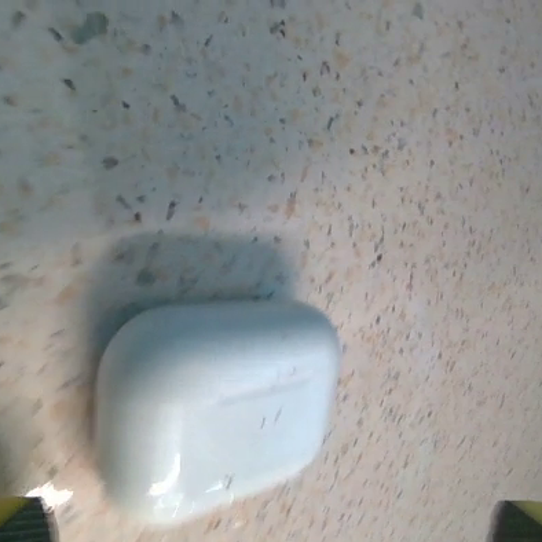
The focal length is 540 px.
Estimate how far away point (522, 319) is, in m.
0.266
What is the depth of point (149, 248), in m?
0.106
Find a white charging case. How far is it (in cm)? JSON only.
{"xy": [215, 395], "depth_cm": 9.9}
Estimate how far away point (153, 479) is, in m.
0.097
